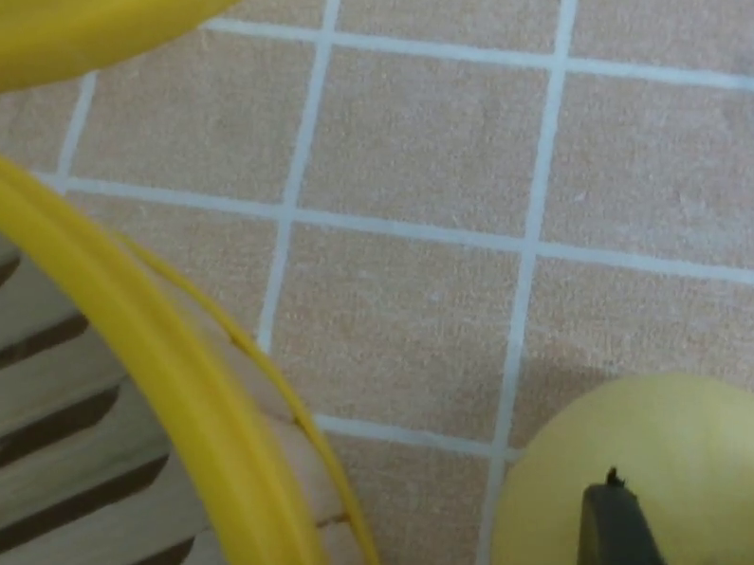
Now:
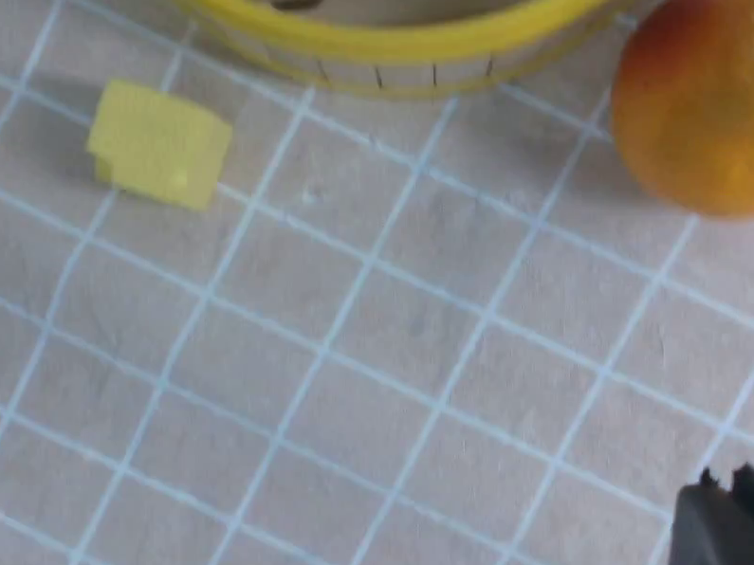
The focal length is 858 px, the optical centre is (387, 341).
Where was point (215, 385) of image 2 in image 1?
out of view
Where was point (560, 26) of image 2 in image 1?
out of view
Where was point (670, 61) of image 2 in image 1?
out of view
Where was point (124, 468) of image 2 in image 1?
out of view
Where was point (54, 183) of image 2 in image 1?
out of view
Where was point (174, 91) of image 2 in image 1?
out of view
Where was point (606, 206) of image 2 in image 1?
out of view
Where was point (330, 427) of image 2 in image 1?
out of view
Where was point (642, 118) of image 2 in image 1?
out of view
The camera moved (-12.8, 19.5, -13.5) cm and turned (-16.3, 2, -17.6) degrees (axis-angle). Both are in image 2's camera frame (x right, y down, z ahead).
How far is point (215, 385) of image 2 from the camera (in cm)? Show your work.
Match in image 1: out of view, so can't triangulate
Depth by eye ≈ 33.0 cm
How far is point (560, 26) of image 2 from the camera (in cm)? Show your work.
Match in image 1: out of view, so can't triangulate
Depth by eye ≈ 24.8 cm
